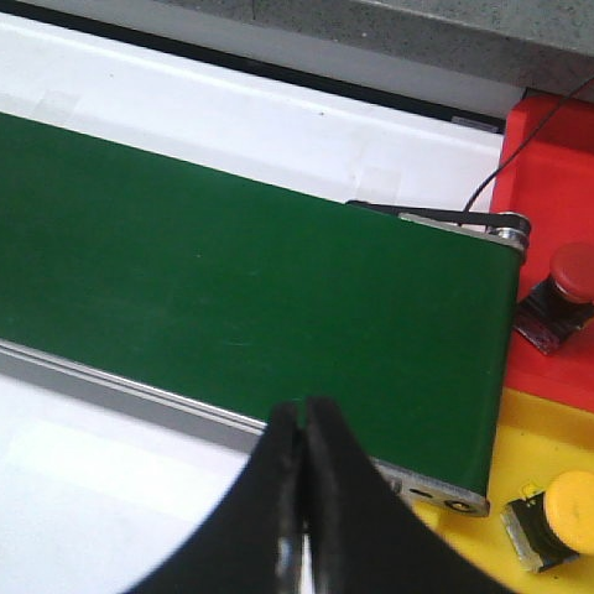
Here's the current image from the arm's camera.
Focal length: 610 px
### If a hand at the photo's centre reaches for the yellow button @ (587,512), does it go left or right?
Right

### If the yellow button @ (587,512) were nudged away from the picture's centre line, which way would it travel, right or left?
Right

